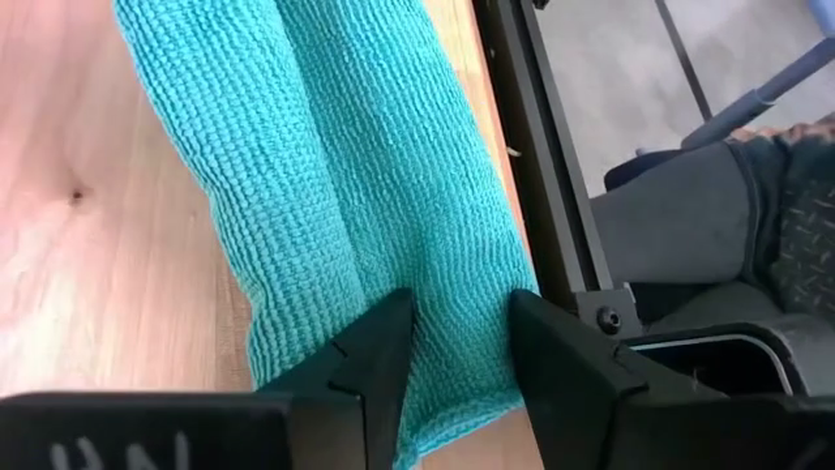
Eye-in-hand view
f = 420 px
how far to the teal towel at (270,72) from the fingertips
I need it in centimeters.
7.7 cm
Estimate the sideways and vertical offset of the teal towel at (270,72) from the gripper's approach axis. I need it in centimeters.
left: 4.7 cm and up: 5.9 cm
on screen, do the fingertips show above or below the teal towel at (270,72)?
below
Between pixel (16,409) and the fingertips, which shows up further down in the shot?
pixel (16,409)
